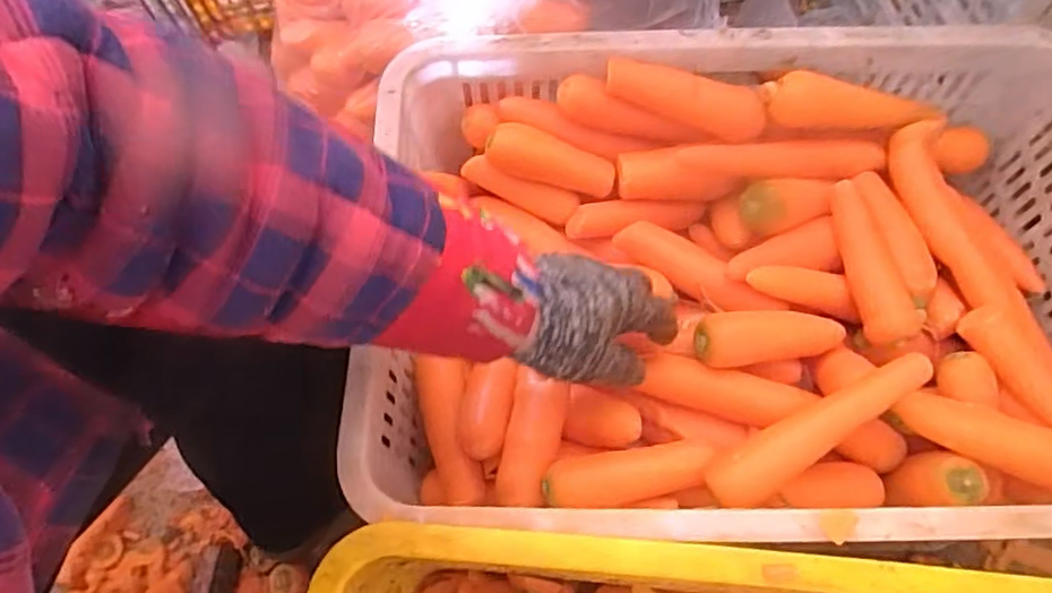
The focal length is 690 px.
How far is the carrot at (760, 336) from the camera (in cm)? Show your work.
Edge pixels: (692, 341), (846, 336)
Physical span ≈ 10.9 cm
Span in the image = √((846 - 692)² + (341 - 336)²) = 154 px
Depth = focal length × physical span / span in the image = 690 × 10.9 / 154 = 48.8 cm
